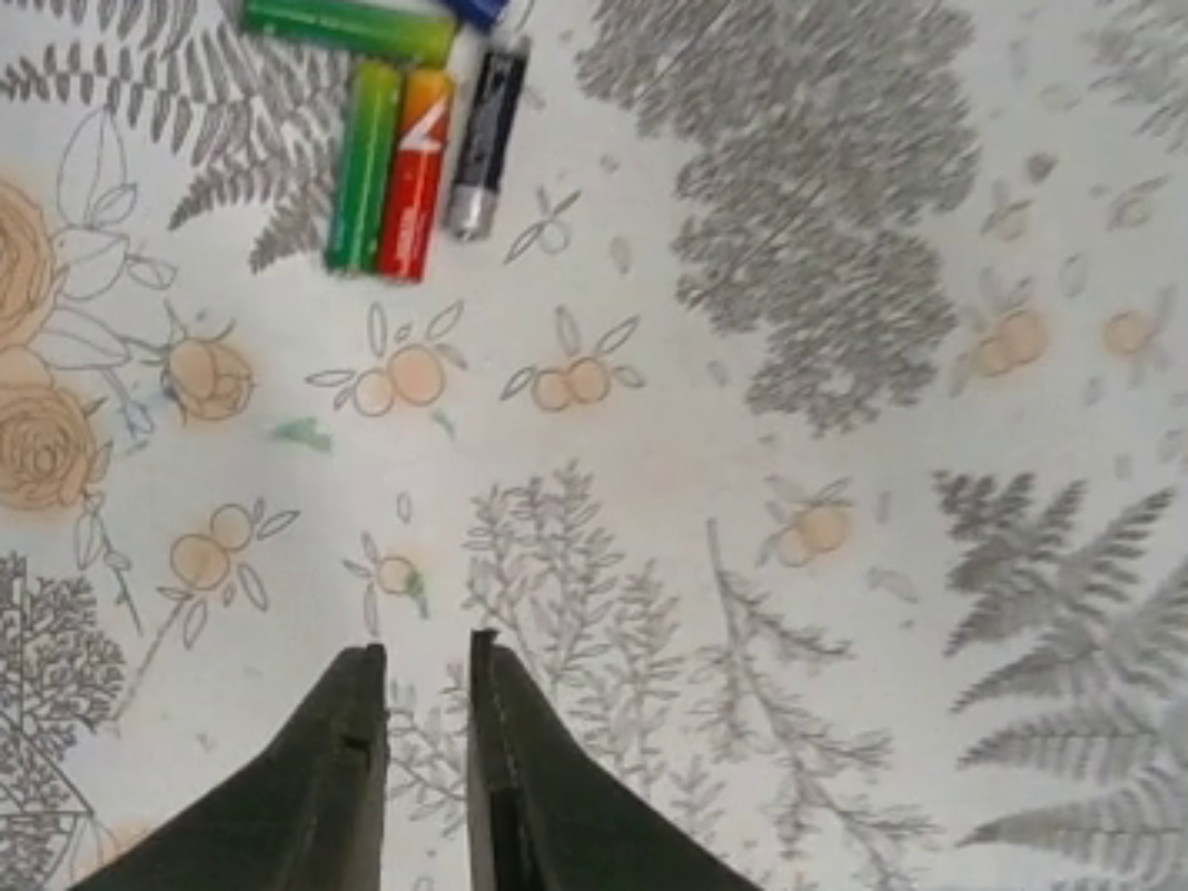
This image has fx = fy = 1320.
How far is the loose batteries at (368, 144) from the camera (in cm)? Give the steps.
Physical span ~ 4.3 cm
Endpoints: (348, 273), (381, 65)
Apparent span = sqrt((381 - 348)**2 + (273 - 65)**2) = 211 px
Depth = focal length * physical span / apparent span = 1320 * 4.3 / 211 = 26.9 cm
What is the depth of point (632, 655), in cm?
28.6
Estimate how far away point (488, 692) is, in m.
0.128
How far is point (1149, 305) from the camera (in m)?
0.286
